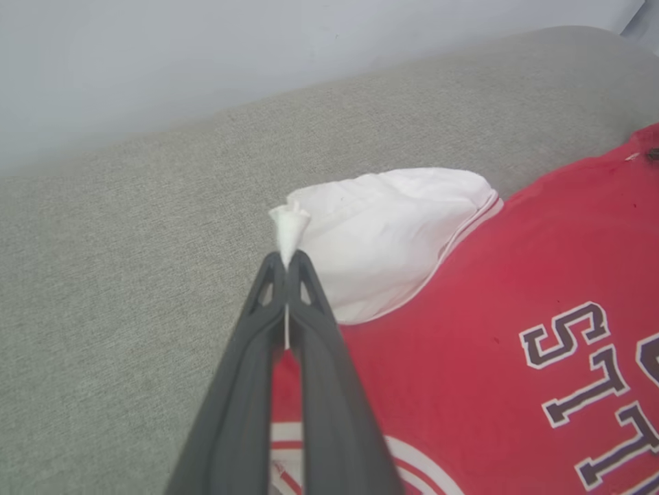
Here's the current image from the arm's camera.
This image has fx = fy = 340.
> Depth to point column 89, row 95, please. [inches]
Approximately 14.5 inches.
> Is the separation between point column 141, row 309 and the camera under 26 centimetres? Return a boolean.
true
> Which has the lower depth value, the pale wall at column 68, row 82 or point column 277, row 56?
It looks like the pale wall at column 68, row 82 is nearer.
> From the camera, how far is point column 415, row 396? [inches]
Approximately 7.5 inches.
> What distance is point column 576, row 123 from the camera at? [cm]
Close to 34.6 centimetres.
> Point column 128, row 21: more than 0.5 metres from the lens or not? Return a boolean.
false
